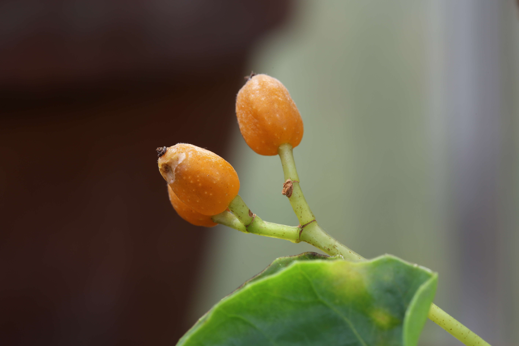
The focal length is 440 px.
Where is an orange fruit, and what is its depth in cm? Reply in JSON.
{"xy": [200, 177], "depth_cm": 5.7}
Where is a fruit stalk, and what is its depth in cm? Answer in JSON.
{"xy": [261, 225], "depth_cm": 6.5}
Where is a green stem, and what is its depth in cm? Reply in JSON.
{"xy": [308, 215], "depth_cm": 6.5}
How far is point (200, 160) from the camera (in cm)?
5.7
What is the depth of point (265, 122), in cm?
6.6
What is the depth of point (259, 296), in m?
0.05
